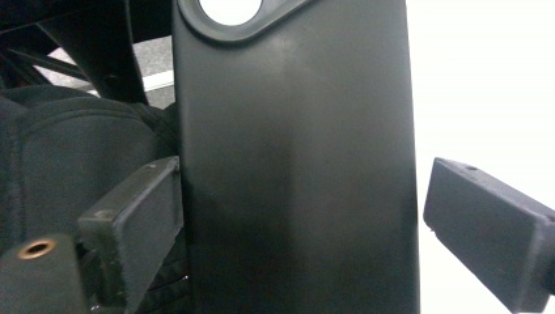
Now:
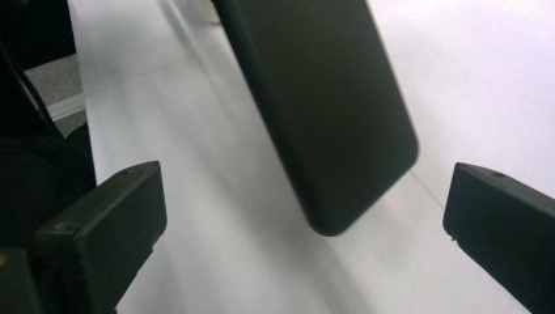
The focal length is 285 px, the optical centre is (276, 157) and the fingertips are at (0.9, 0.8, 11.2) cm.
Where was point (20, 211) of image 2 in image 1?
[126, 168]
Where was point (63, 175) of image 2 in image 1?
[159, 143]
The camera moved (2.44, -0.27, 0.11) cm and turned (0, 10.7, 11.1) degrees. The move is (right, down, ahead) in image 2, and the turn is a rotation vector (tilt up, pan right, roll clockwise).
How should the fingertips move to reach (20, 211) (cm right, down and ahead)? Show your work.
Same point in image 1: (126, 168)
Lens distortion: small
Corrected for the turn = (126, 168) rotated by (0, -10.7, -11.1) degrees = (56, 207)
Disparity in x = 56 − 20 = 36 px
Pixels from centre = 56 − 276 = -220 px
Depth = (focal length × move right − pixels from centre × move ahead) ÷ disparity = (285 × 2.44 − (-220) × 0.11) ÷ 36 = (695.4 − (-24.2)) ÷ 36 = 719.6 ÷ 36 = 20.0 cm
Right of the camera ≈ -18.2 cm
Down from the camera ≈ 3.8 cm
Offset = (right, down, depth) − fingertips = (-18.2, 3.8, 20.0) − (0.9, 0.8, 11.2) = (-19.1, 3.0, 8.8) cm
Is that point where the fingertips would close? no
